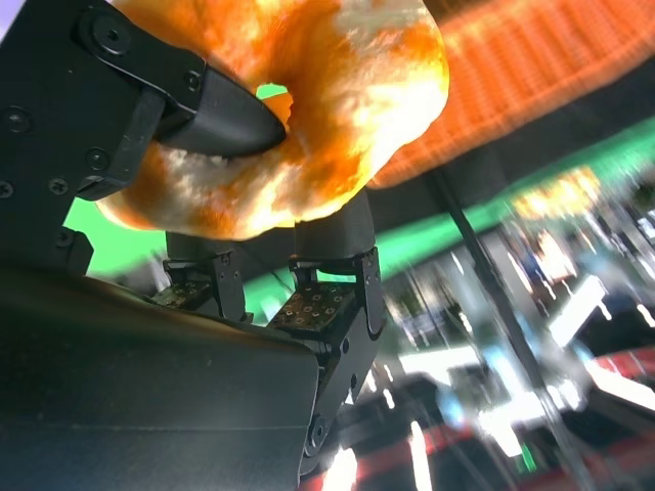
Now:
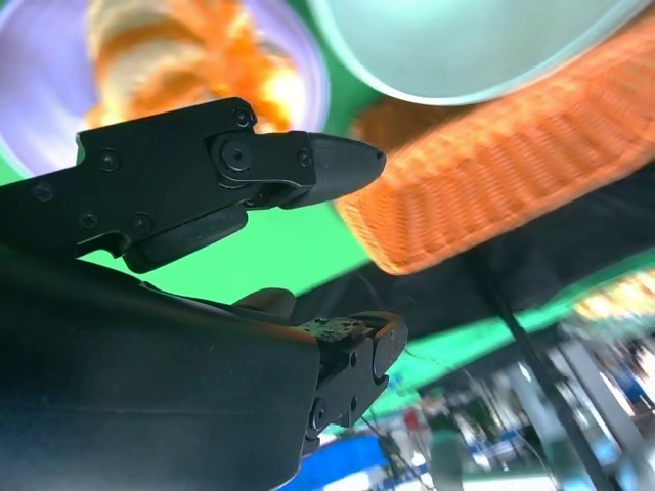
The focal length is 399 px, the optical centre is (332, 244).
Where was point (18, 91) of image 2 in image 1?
out of view
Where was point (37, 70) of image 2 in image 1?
out of view
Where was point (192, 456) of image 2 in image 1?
on the gripper
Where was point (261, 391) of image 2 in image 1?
on the gripper
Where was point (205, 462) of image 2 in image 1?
on the gripper
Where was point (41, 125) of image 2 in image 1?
out of view
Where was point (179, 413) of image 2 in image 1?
on the gripper
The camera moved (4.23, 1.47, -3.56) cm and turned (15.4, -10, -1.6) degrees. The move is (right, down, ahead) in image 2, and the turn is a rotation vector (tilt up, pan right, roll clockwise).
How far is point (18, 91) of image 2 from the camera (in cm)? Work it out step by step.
Same point in image 1: out of view, so can't triangulate
Depth ≈ 22.1 cm
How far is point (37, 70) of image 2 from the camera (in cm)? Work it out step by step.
Same point in image 1: out of view, so can't triangulate
Depth ≈ 21.5 cm
